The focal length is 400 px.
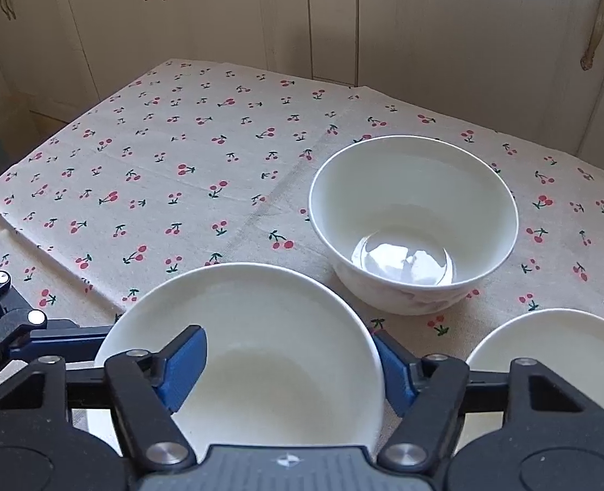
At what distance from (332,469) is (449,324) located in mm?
170

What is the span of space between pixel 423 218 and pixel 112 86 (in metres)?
1.076

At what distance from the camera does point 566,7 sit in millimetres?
374

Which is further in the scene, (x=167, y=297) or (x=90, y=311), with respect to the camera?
(x=90, y=311)

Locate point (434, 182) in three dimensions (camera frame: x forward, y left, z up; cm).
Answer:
(23.3, -8.0, 3.7)

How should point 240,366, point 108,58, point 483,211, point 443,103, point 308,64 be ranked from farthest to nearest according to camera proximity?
point 108,58
point 308,64
point 443,103
point 483,211
point 240,366

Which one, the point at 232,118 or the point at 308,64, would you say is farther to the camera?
the point at 308,64

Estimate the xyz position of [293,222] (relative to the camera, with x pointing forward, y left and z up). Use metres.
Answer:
(0.266, 0.005, 0.015)

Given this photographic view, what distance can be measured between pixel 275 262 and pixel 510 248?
0.445 feet

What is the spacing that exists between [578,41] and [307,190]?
1.469 feet

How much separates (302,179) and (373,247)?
0.080 meters

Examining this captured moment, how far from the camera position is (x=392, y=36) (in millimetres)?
550

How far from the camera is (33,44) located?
106.4cm

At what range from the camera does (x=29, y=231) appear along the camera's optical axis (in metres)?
0.280

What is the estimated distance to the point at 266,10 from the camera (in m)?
0.621

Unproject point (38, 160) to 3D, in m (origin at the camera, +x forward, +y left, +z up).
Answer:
(0.353, 0.275, 0.089)

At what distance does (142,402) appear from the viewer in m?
0.070

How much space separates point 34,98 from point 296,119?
61.18 inches

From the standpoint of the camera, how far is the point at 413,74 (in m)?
0.578

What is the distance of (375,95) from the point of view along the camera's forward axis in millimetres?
364

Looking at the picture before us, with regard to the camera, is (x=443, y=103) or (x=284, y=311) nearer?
(x=284, y=311)

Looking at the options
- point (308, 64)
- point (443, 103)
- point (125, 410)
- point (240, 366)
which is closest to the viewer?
point (125, 410)

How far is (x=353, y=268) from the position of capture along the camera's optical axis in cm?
17.4
